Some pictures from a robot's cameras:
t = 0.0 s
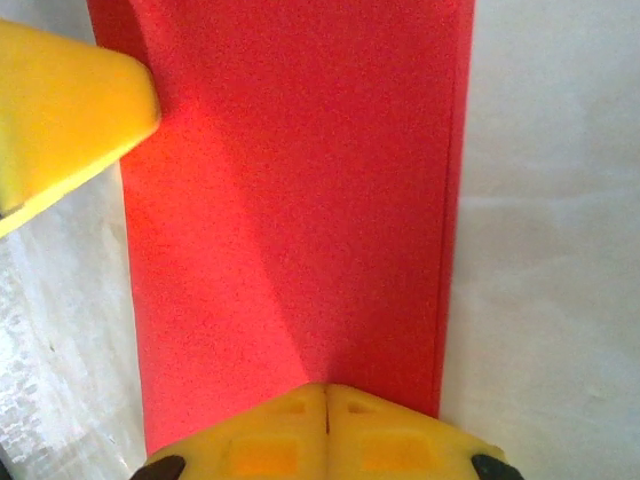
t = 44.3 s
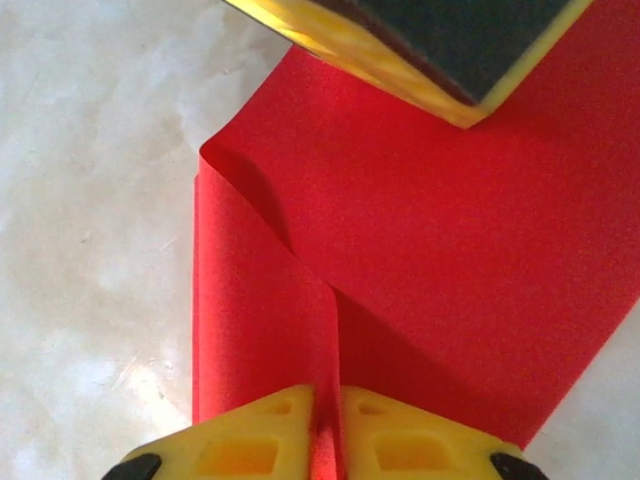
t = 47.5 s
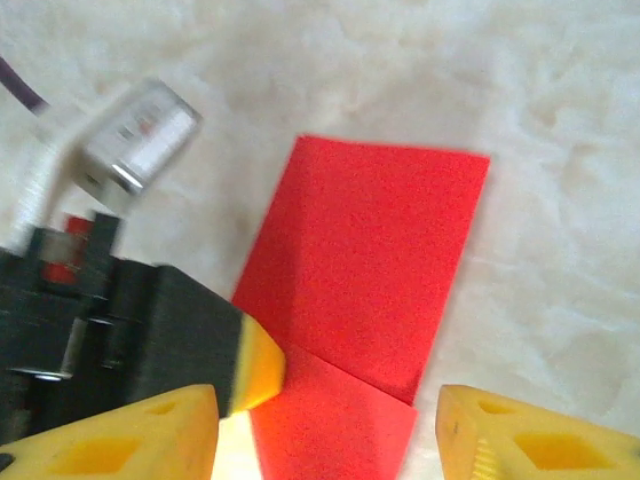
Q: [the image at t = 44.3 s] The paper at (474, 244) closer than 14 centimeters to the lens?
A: yes
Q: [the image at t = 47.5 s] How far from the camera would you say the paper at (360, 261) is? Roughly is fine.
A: The depth is 19 centimeters.
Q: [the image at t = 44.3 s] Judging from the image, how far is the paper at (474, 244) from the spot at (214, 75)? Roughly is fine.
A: Roughly 8 centimeters.
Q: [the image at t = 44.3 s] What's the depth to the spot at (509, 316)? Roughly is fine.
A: Roughly 9 centimeters.
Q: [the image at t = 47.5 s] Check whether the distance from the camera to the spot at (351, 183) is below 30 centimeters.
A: yes
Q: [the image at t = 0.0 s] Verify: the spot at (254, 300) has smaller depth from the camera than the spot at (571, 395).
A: no
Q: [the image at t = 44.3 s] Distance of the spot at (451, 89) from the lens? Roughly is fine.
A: Roughly 6 centimeters.
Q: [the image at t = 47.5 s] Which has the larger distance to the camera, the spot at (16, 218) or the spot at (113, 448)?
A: The farther one is the spot at (16, 218).
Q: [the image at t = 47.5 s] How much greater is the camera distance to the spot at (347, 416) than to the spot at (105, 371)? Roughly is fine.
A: Just about 3 centimeters.
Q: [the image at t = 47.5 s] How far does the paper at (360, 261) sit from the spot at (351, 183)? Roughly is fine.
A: Straight line: 4 centimeters.
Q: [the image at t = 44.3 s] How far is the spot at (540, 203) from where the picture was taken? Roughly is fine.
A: Around 9 centimeters.
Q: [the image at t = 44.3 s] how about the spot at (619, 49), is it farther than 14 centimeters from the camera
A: no
